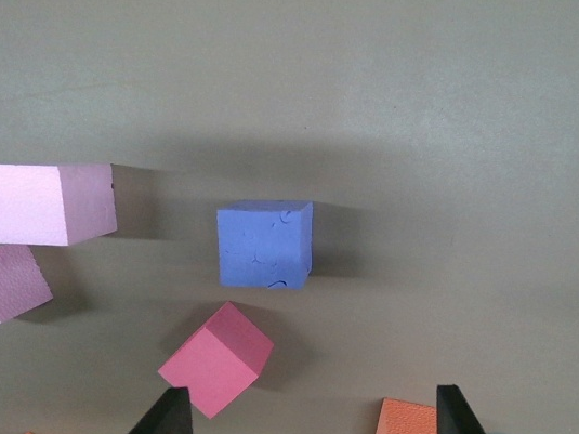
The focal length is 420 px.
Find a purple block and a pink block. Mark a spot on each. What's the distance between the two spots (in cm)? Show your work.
Purple block: at (21, 289), depth ≈ 35.9 cm
Pink block: at (223, 357), depth ≈ 32.9 cm
Offset across the image ≈ 19.1 cm
Depth offset = 35.9 − 32.9 = 3.0 cm
Distance = √(offset across the image² + depth offset²) = √(19.1² + 3.0²) = 19.3 cm
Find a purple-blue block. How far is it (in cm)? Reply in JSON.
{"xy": [264, 233], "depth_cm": 30.6}
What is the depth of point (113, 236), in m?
0.374
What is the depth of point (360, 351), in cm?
38.6
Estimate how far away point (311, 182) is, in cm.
35.4
